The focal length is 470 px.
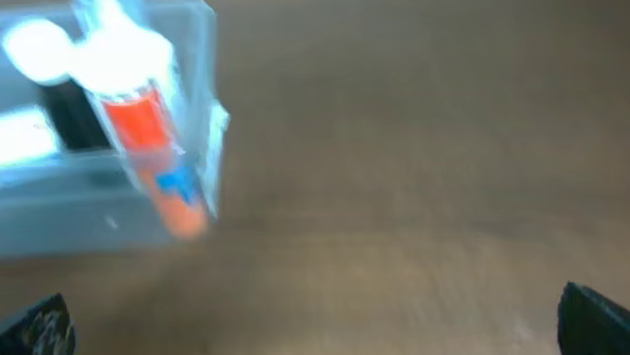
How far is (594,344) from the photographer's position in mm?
83

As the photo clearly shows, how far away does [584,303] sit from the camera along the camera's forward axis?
0.088m

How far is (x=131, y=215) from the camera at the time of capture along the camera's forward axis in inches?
10.52

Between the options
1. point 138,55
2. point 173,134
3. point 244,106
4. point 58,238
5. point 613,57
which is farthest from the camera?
point 613,57

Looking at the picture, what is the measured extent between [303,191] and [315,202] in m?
0.011

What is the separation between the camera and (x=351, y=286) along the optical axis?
0.285m

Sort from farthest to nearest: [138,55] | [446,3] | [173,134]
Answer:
1. [446,3]
2. [173,134]
3. [138,55]

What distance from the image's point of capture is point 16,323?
0.255 feet

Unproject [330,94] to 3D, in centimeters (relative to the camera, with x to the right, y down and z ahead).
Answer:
(1.3, -6.7, 38.0)

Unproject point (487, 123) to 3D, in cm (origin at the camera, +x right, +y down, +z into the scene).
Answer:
(13.0, -4.1, 35.9)

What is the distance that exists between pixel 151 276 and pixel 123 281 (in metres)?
0.017

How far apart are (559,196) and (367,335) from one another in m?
0.162

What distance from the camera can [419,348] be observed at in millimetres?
265

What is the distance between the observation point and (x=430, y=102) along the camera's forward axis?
37.4cm

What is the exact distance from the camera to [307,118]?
0.365 m

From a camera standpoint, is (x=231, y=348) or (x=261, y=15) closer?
(x=231, y=348)

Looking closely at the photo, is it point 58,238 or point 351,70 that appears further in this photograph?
point 351,70

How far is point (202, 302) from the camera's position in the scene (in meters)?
0.280

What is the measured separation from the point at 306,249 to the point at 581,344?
0.722 feet

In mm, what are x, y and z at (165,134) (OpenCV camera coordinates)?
(-74, -22, 229)

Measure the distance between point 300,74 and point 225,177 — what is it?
0.389ft

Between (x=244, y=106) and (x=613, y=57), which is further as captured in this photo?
(x=613, y=57)

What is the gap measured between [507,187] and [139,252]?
9.76 inches
